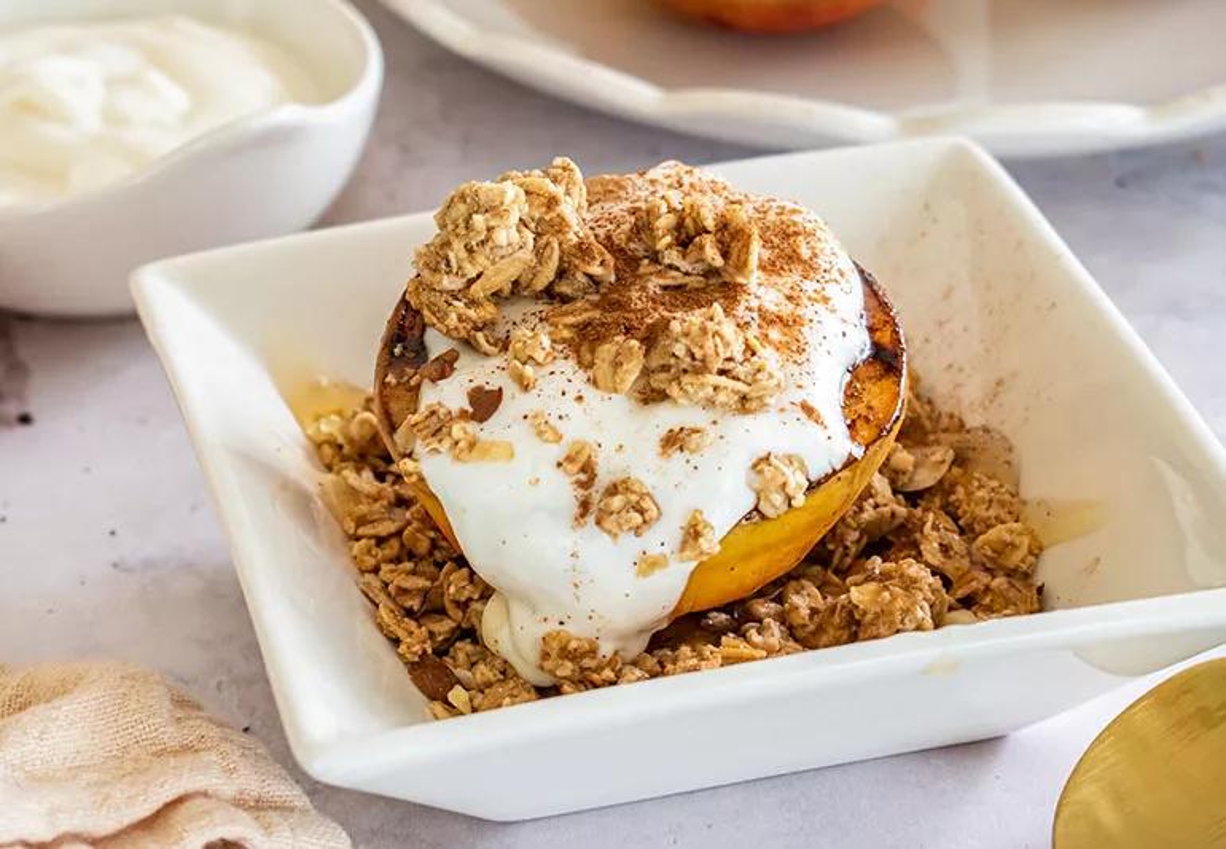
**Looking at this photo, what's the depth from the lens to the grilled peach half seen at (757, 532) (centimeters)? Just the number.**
33.1

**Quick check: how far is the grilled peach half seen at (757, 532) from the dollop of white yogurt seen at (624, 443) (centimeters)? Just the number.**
2.2

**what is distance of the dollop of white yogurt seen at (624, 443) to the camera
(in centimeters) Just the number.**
33.0

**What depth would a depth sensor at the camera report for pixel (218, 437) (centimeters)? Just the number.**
35.3

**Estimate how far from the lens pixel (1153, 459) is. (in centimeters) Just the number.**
34.6

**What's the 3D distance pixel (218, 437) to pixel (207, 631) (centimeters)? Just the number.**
4.8

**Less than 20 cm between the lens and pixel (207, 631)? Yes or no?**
no

